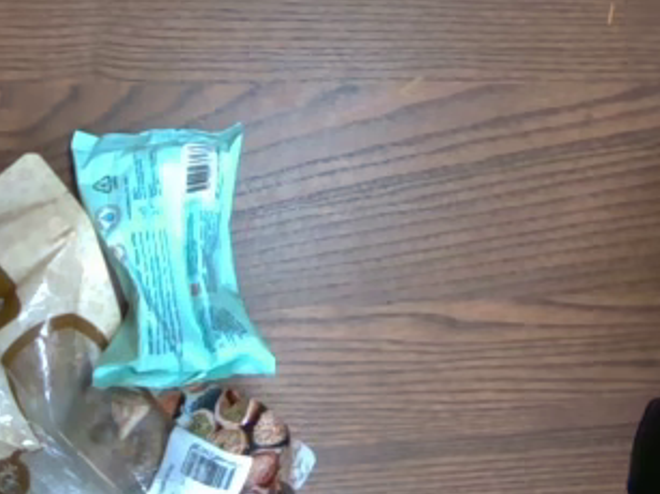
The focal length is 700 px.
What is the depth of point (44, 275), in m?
0.316
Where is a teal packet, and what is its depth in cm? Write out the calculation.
Location: (155, 177)
Opposite edges: (160, 130), (186, 384)
Span in the image = √((186 - 160)² + (384 - 130)²) = 255 px
Physical span ≈ 12.6 cm
Depth = focal length × physical span / span in the image = 700 × 12.6 / 255 = 34.6 cm
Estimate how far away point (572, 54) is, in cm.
40.2
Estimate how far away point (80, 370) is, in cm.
32.0
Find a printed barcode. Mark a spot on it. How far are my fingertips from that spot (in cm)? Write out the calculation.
Where the fingertips would meet: pixel (246, 438), depth ≈ 9.5 cm
Printed barcode: pixel (209, 471), depth ≈ 31.0 cm
Forward = object depth - fingertip depth = 31.0 - 9.5 = 21.5 cm
Right of the fingertips ≈ -1.9 cm
Down from the fingertips ≈ 9.1 cm
Total distance = √(forward² + right² + down²) = √(21.5² + (-1.9)² + 9.1²) = 23.4 cm
